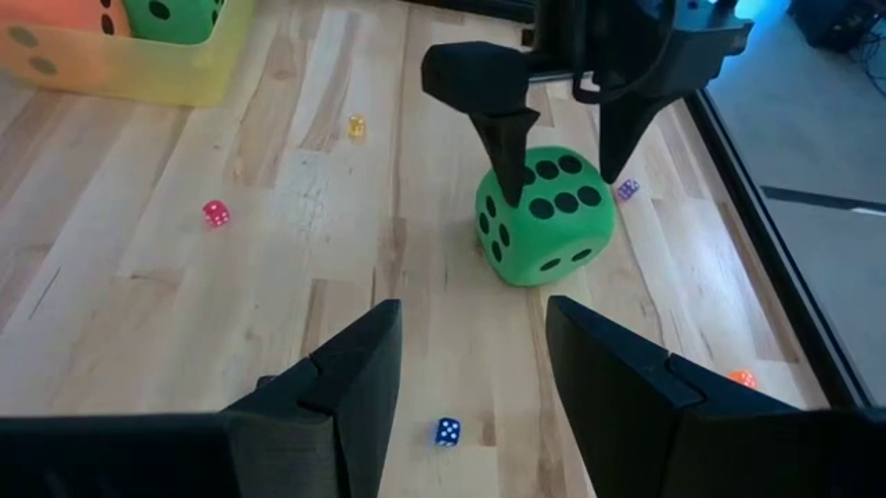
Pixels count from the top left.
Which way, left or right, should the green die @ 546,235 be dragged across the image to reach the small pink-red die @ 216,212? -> left
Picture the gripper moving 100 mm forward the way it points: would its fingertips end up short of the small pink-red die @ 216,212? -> yep
